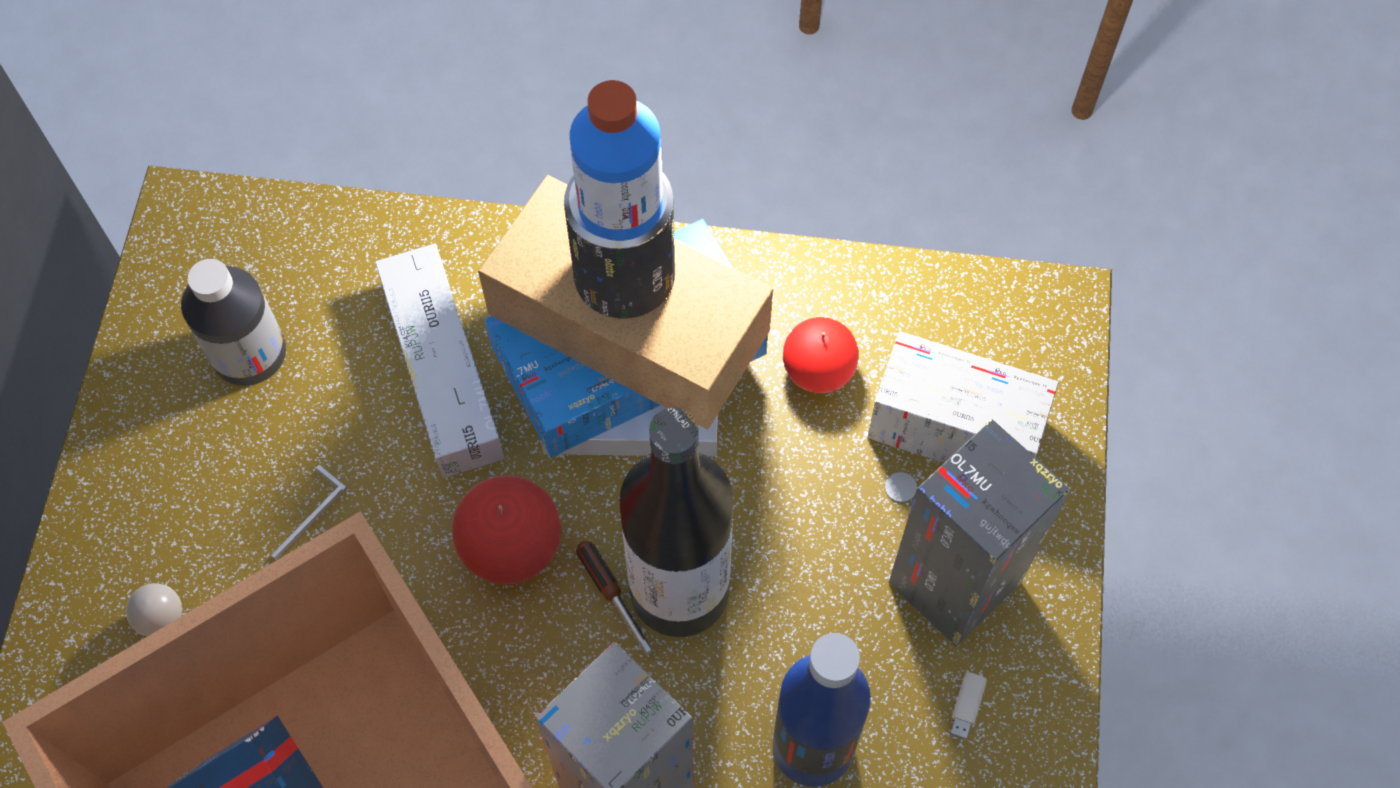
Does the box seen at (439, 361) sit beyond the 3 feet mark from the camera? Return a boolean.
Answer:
True
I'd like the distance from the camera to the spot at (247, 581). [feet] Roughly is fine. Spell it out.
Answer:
Four feet
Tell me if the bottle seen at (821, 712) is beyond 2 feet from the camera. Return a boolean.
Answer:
True
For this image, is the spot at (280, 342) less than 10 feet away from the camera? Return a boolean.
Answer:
True
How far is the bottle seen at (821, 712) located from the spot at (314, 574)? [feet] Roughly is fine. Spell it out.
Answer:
One foot
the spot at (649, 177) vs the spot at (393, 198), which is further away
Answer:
The spot at (393, 198)
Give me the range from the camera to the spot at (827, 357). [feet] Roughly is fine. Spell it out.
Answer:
Four feet
